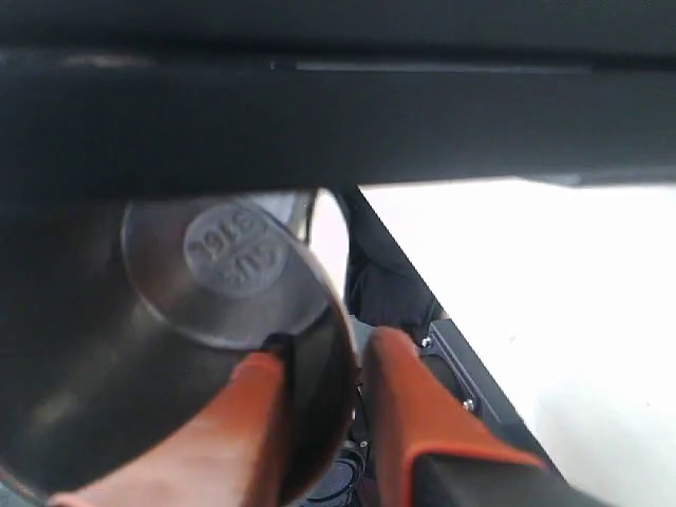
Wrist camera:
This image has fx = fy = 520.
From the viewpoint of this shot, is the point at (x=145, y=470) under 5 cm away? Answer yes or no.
no
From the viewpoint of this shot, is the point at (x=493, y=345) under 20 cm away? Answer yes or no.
no
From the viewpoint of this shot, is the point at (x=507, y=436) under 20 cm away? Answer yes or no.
no
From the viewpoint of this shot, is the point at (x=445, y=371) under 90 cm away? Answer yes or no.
yes
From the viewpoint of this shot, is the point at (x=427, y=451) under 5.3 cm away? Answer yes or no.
no
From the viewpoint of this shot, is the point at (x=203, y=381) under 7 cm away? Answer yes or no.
no
